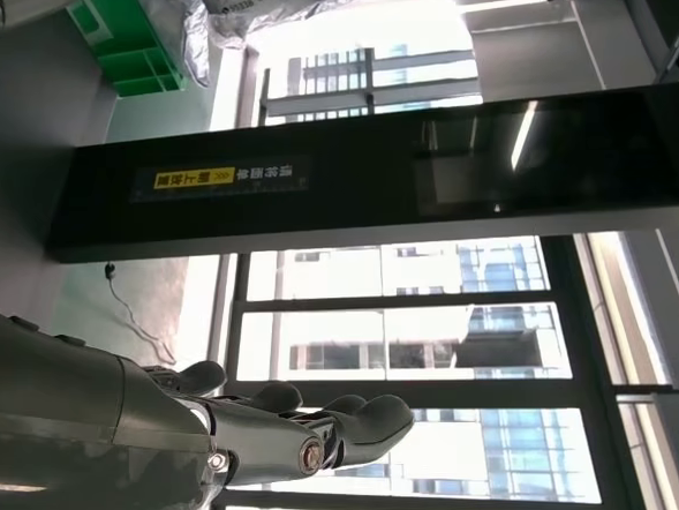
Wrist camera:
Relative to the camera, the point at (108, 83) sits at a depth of 70.8cm.
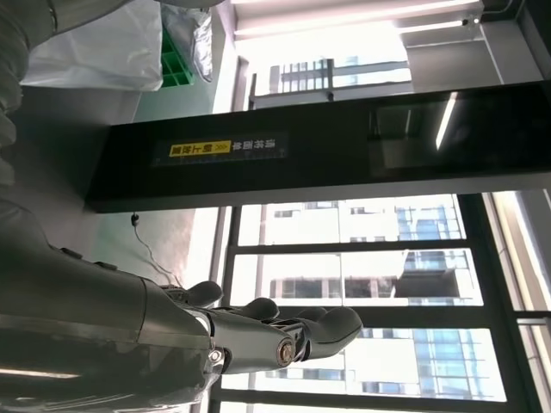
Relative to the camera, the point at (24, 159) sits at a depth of 42.9cm.
